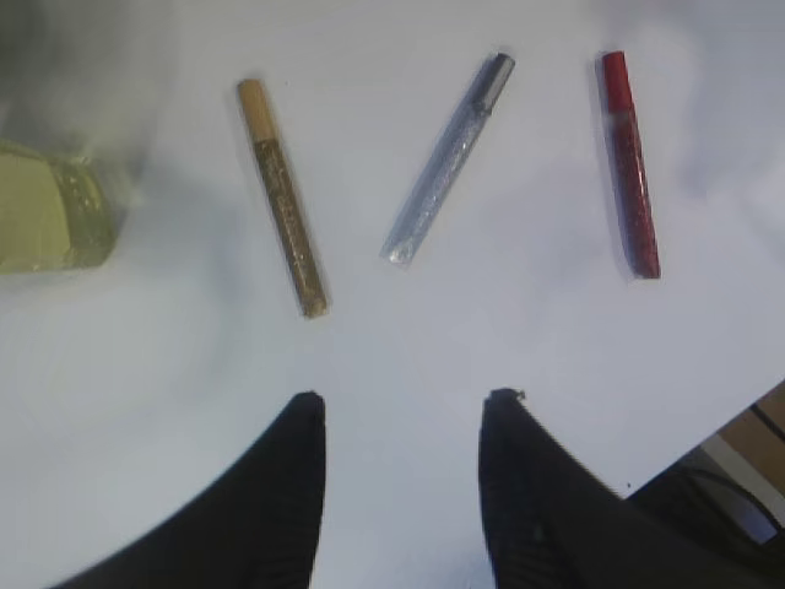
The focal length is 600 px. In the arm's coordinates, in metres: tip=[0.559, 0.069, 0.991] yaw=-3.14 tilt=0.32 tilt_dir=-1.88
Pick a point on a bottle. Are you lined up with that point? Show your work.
Bottle: pixel (55, 215)
Spot straight below the gripper: (359, 305)
Gap right in the image ≈ -0.130 m
Gap up in the image ≈ 0.046 m
Image right, in the arm's axes = (cos(yaw), sin(yaw)) = (cos(-3.14), sin(-3.14)) = (-1.000, -0.002)
Image up, in the arm's axes = (-sin(yaw), cos(yaw)) = (0.002, -1.000)
Move = gap right × image right + gap up × image up = -0.130 × (-1.000, -0.002) + 0.046 × (0.002, -1.000) = (0.130, -0.046) m
New position = tip + move = (0.559, 0.069) + (0.130, -0.046) = (0.689, 0.023) m
Length of the move = √(0.130² + (-0.046)²) = 0.138 m
Lined up (within 0.02 m)? 0.138 ≥ 0.02, so no
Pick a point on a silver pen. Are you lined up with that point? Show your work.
Silver pen: pixel (467, 123)
Spot straight below the gripper: (359, 305)
Gap right in the image ≈ 0.060 m
Gap up in the image ≈ 0.102 m
Image right, in the arm's axes = (cos(yaw), sin(yaw)) = (cos(-3.14), sin(-3.14)) = (-1.000, -0.002)
Image up, in the arm's axes = (-sin(yaw), cos(yaw)) = (0.002, -1.000)
Move = gap right × image right + gap up × image up = 0.060 × (-1.000, -0.002) + 0.102 × (0.002, -1.000) = (-0.060, -0.102) m
New position = tip + move = (0.559, 0.069) + (-0.060, -0.102) = (0.499, -0.033) m
Length of the move = √((-0.060)² + (-0.102)²) = 0.118 m
Lined up (within 0.02 m)? 0.118 ≥ 0.02, so no
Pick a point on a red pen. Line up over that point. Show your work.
Red pen: pixel (631, 174)
Spot straight below the gripper: (359, 305)
Gap right in the image ≈ 0.155 m
Gap up in the image ≈ 0.075 m
Image right, in the arm's axes = (cos(yaw), sin(yaw)) = (cos(-3.14), sin(-3.14)) = (-1.000, -0.002)
Image up, in the arm's axes = (-sin(yaw), cos(yaw)) = (0.002, -1.000)
Move = gap right × image right + gap up × image up = 0.155 × (-1.000, -0.002) + 0.075 × (0.002, -1.000) = (-0.155, -0.075) m
New position = tip + move = (0.559, 0.069) + (-0.155, -0.075) = (0.404, -0.006) m
Length of the move = √((-0.155)² + (-0.075)²) = 0.172 m
Already lined up (within 0.02 m)? 0.172 ≥ 0.02, so no
